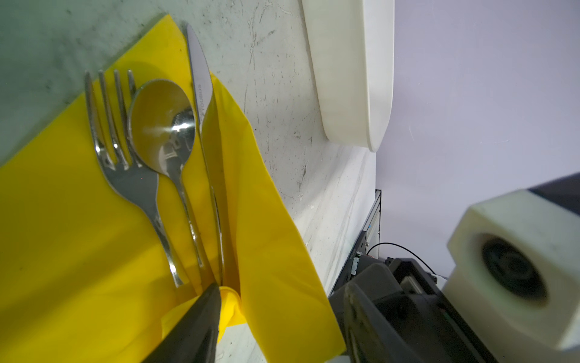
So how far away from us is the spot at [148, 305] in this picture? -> 0.114 m.
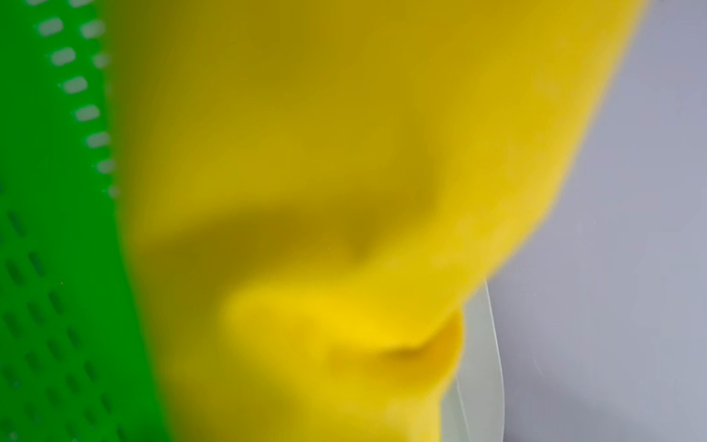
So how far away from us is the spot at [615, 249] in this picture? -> 0.656 m.
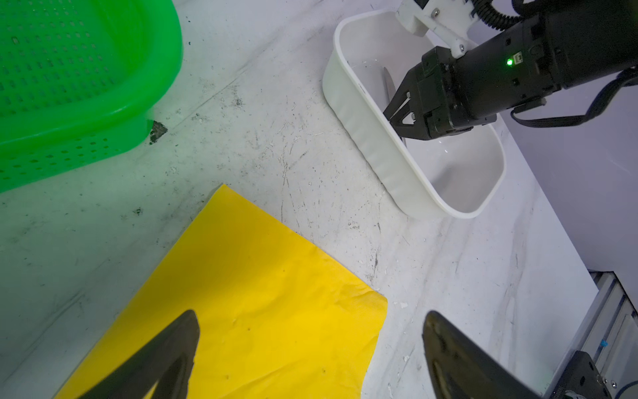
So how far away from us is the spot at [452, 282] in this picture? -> 0.282 m.
